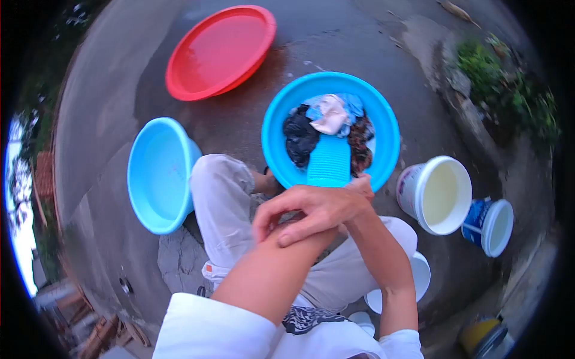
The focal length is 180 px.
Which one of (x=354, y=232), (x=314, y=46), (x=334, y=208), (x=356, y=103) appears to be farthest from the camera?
(x=314, y=46)

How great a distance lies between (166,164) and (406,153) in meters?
1.153

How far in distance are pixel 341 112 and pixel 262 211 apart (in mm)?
552

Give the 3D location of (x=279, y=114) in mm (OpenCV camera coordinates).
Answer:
(-26, -248, 671)

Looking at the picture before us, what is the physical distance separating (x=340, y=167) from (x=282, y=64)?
583mm

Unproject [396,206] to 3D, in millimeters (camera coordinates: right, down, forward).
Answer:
(482, 117, 700)

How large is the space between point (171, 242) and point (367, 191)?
3.462 feet

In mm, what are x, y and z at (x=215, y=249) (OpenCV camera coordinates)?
(-174, 170, 402)

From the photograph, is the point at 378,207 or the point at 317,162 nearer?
the point at 317,162

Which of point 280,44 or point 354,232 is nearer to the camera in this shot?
point 354,232

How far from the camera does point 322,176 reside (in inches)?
25.39

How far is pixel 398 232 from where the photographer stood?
309 millimetres

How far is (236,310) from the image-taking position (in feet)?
0.395

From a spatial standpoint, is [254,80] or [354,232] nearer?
[354,232]

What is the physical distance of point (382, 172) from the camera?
578 mm

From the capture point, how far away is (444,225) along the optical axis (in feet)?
1.650

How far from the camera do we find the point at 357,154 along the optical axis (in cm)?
66.5

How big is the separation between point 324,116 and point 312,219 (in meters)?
0.541

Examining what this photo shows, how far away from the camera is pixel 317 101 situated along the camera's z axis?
68.6 cm

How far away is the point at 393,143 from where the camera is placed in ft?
1.850

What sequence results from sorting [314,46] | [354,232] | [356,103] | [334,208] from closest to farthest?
[334,208], [354,232], [356,103], [314,46]

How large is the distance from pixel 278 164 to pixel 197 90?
517 mm

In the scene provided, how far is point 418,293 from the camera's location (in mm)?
449
